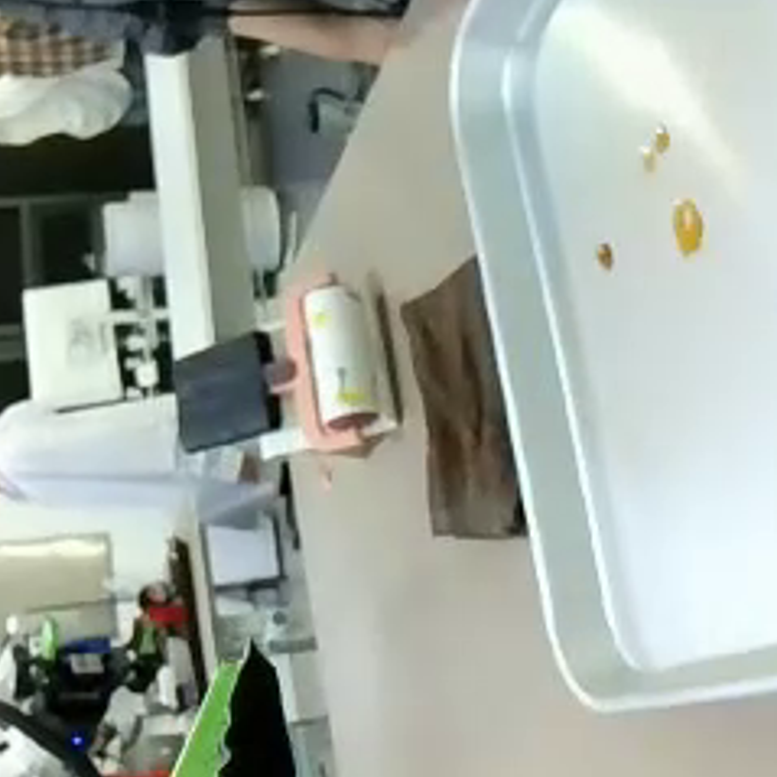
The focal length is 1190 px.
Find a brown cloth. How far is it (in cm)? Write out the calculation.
Position in the image: (473, 486)
Edges: (439, 286), (480, 536)
Apparent size = sqrt((480 - 439)^2 + (536 - 286)^2) = 253 px
Actual size: about 15.7 cm
Distance from the camera = focal length * actual size / apparent size = 1190 * 15.7 / 253 = 73.8 cm
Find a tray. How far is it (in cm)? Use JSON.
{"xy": [733, 421], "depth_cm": 43.3}
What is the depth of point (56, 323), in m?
5.67
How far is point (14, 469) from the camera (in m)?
2.66
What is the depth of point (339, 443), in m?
0.87
